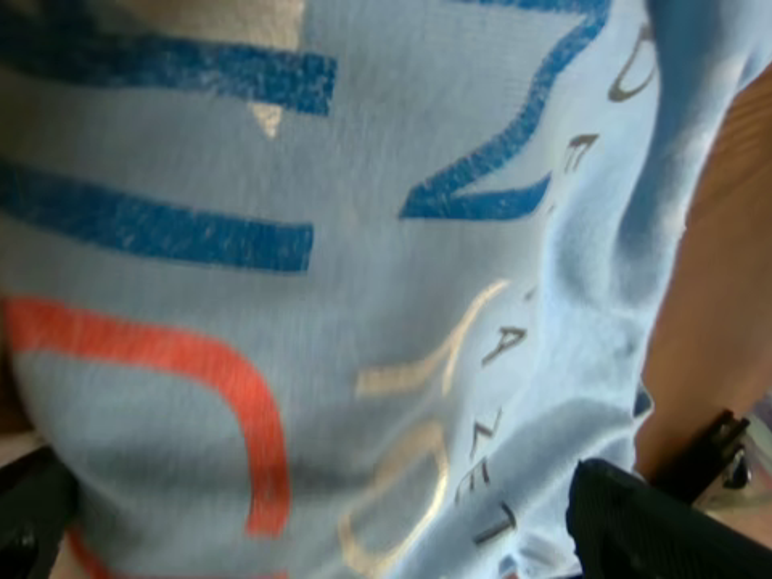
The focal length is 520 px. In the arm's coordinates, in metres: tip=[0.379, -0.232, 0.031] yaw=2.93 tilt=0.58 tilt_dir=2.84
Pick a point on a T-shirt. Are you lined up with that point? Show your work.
T-shirt: at (338, 198)
Where the gripper would land: (295, 446)
Offset right in the image: about 0.009 m
Offset up in the image: about 0.048 m
Image right, in the arm's axes = (cos(yaw), sin(yaw)) = (cos(2.93), sin(2.93)) = (-0.978, 0.210)
Image up, in the arm's axes = (-sin(yaw), cos(yaw)) = (-0.210, -0.978)
Move = offset right * image right + offset up * image up = 0.009 * (-0.978, 0.210) + 0.048 * (-0.210, -0.978) = (-0.019, -0.045) m
Goal = tip + move = (0.379, -0.232) + (-0.019, -0.045) = (0.360, -0.277) m
Length of the move = sqrt((-0.019)^2 + (-0.045)^2) = 0.049 m
Lined up (within 0.02 m)? 0.049 >= 0.02, so no
